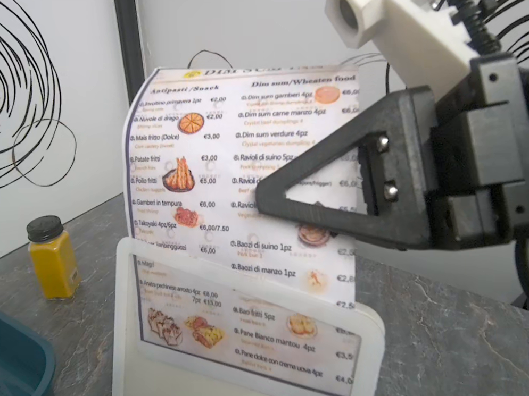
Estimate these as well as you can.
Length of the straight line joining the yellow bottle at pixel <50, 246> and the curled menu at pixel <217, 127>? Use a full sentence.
distance from the yellow bottle at pixel <50, 246> to the curled menu at pixel <217, 127> is roughly 351 mm

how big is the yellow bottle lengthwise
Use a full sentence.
The span of the yellow bottle along its longest direction is 112 mm.

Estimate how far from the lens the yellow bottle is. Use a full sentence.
The depth of the yellow bottle is 463 mm.

